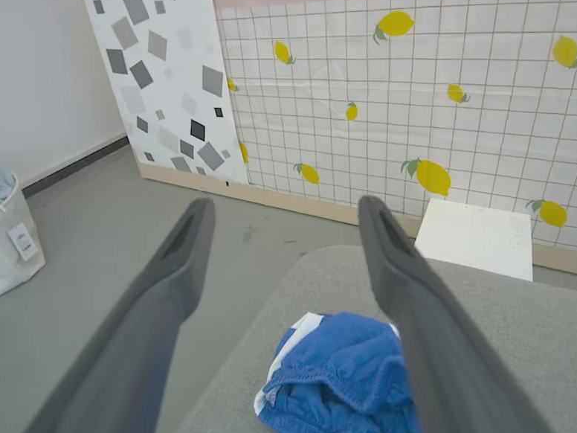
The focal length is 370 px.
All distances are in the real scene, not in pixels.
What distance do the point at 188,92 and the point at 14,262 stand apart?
2.347ft

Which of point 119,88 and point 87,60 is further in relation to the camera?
point 87,60

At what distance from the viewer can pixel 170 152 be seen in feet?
4.37

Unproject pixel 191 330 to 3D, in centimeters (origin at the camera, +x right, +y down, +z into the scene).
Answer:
(-23.4, 27.0, 88.0)

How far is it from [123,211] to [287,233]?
2.118 feet

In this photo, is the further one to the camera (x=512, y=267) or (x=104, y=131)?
(x=104, y=131)

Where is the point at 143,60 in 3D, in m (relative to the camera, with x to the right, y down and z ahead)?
(-0.478, -0.511, 1.126)

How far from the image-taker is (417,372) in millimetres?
77

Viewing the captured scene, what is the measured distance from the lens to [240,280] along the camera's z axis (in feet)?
3.29

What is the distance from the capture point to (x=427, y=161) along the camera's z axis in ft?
2.93

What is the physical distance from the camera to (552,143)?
749 millimetres

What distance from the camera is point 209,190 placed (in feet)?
4.42

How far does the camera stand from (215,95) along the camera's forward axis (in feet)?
3.52

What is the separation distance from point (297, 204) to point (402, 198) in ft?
1.11

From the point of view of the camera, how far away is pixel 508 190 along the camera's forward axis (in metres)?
0.85

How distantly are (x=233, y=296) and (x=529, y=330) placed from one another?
70.7 centimetres

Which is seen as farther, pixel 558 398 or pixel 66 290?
pixel 66 290
